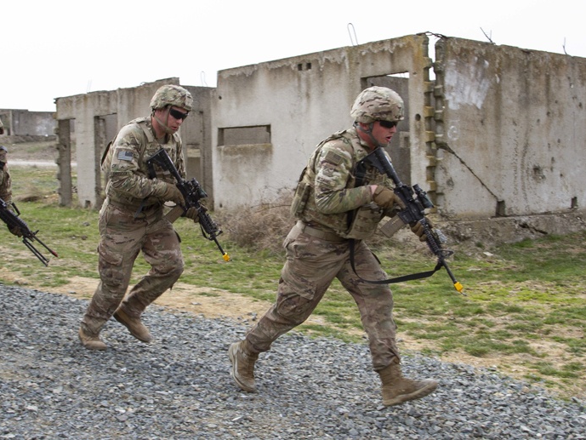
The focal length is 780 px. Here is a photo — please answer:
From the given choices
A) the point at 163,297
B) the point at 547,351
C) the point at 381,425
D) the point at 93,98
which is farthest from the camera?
the point at 93,98

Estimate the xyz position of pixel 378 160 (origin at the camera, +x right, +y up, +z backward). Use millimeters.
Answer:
(489, 343, -4503)

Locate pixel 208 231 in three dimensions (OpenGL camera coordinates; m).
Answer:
(-0.60, -0.08, -5.56)

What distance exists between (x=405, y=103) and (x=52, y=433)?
10.4m

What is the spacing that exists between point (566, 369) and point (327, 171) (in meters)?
2.48

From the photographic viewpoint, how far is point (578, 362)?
5.75 metres

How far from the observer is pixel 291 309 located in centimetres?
454

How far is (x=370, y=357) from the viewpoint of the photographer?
5.67 m

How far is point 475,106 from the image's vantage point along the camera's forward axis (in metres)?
11.5

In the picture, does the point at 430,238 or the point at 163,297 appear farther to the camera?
the point at 163,297

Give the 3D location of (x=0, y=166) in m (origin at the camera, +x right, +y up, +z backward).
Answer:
(-2.46, 0.45, -6.50)

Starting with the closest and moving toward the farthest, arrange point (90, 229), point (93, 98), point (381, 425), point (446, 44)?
point (381, 425) < point (446, 44) < point (90, 229) < point (93, 98)

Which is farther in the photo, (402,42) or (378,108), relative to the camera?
(402,42)

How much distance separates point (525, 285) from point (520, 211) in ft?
11.7

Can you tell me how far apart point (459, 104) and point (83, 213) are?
9.83m

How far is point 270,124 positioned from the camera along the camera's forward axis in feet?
45.5

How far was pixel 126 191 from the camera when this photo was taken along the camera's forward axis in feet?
17.0

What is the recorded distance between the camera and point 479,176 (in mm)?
11617

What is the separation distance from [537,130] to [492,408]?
8.73 metres

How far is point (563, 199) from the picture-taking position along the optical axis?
1301cm

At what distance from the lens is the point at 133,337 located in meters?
5.94

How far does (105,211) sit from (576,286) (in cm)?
565

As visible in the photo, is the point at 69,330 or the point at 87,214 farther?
the point at 87,214
